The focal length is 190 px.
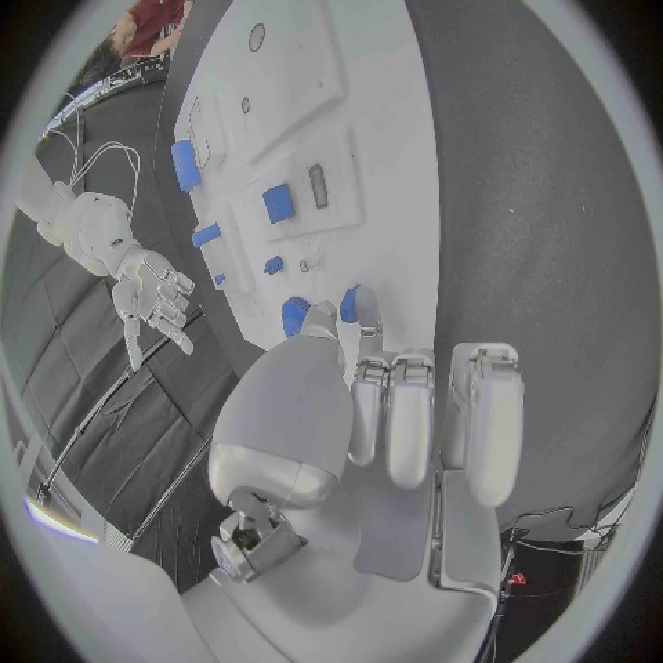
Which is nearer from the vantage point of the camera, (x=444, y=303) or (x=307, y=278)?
(x=444, y=303)

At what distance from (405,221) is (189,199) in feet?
1.385

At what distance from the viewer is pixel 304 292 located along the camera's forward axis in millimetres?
195

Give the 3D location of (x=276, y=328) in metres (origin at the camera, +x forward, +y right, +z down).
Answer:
(0.274, -0.087, -0.005)

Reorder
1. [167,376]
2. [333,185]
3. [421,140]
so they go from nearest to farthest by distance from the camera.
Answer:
[421,140], [333,185], [167,376]

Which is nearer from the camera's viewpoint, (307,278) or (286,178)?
(286,178)

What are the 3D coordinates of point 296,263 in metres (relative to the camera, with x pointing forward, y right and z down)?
(0.181, -0.039, -0.056)

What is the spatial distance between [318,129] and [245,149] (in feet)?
0.287

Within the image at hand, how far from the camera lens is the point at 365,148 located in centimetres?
9.4

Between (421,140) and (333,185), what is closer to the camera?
(421,140)

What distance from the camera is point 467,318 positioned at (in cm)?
11.1

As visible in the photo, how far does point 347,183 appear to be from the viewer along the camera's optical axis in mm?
105

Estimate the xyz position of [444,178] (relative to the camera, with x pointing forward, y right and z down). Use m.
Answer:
(0.083, 0.063, -0.070)

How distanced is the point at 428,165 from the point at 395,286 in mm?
70

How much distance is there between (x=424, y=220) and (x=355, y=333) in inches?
4.09

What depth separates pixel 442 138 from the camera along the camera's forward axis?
7.2 cm

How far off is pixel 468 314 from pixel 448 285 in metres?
0.022

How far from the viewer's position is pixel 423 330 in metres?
0.134

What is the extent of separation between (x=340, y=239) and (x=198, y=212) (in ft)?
1.009

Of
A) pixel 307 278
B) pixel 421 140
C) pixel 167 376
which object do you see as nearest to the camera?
pixel 421 140

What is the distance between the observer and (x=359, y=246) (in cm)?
13.3

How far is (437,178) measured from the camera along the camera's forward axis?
0.082m

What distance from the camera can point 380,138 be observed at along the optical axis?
8.6 cm
